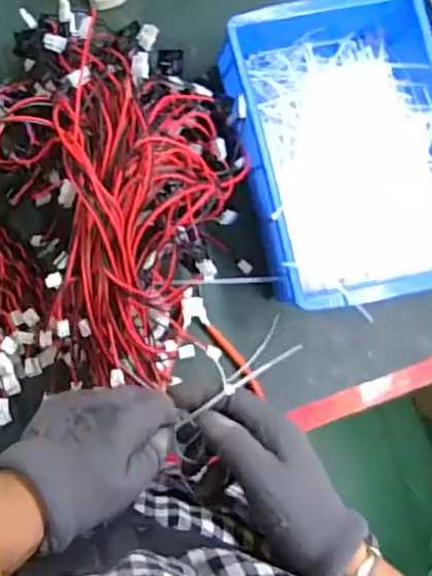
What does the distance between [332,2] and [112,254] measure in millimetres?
378

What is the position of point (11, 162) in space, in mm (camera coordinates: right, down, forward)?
(-191, -117, 537)

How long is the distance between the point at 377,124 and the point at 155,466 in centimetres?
42.2

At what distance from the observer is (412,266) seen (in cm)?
64.3

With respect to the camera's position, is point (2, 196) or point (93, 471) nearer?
point (93, 471)

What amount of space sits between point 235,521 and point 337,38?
1.675 feet

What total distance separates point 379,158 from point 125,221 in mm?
297

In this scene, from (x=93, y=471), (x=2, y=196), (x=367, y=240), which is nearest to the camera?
(x=93, y=471)

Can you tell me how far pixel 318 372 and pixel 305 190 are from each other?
19.6cm

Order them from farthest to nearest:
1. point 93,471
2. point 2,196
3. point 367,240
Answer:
point 367,240 > point 2,196 > point 93,471

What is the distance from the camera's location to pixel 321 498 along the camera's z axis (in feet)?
1.342

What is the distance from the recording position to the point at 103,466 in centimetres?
38.3

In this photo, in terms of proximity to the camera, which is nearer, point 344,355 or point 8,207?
point 8,207

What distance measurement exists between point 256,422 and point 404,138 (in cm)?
36.4

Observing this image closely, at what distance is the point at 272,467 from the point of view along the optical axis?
16.17 inches

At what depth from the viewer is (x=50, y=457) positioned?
37.2cm

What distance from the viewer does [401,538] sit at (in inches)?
61.21

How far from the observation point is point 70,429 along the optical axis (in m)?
0.390

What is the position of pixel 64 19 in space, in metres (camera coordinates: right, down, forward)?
(-0.142, -0.254, 0.540)

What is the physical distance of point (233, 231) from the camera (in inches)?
25.69

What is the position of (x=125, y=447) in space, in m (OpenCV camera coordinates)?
(-0.060, 0.101, 0.395)

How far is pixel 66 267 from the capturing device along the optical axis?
1.667ft

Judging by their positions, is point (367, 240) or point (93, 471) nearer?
point (93, 471)
